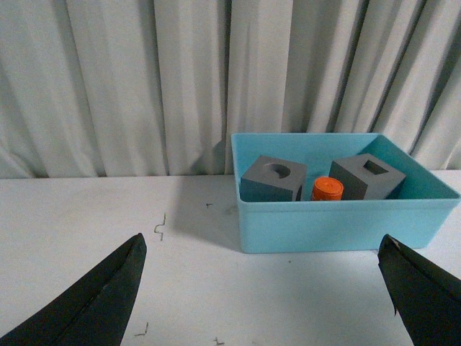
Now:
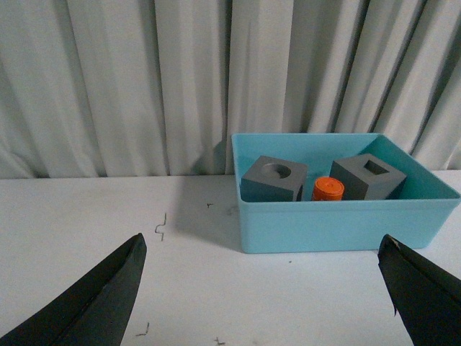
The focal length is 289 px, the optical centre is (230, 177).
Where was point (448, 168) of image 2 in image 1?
[447, 168]
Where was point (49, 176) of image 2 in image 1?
[48, 176]
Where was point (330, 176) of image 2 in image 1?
[330, 176]
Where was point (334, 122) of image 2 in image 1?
[334, 121]
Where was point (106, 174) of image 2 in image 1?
[106, 174]
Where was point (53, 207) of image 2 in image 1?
[52, 207]
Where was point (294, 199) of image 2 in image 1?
[294, 199]
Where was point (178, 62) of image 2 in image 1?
[177, 62]
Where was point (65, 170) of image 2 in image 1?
[64, 170]
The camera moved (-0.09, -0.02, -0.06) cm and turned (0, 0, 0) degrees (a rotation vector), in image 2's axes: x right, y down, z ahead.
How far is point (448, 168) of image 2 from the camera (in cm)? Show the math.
In image 1: (447, 168)
Lens distortion: small
With the camera's turn undone = (447, 168) rotated by (0, 0, 0) degrees = (447, 168)
Shift in x = 447 − 448 = -1 px, too small to triangulate
Estimated depth ≈ 67.9 cm
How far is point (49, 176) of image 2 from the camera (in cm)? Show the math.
In image 1: (48, 176)
Lens distortion: small
With the camera's turn undone = (48, 176) rotated by (0, 0, 0) degrees = (48, 176)
Shift in x = 48 − 49 = -1 px, too small to triangulate
Estimated depth ≈ 61.1 cm
